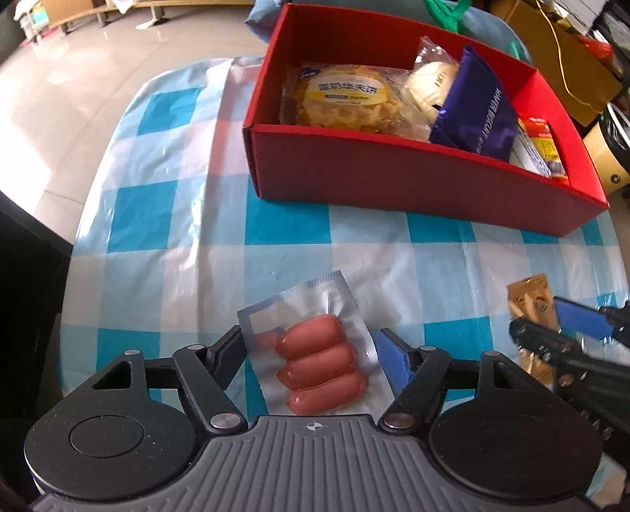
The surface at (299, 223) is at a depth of 19.0 cm.
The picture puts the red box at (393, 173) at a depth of 15.7 cm.
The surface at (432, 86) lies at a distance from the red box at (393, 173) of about 8.7 cm.
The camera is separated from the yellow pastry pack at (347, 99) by 17.6 cm.
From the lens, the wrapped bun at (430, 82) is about 17.3 cm away.
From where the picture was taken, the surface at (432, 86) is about 17.1 cm away.
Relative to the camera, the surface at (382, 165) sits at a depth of 15.2 cm.
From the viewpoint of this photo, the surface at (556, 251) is 20.3 cm away.
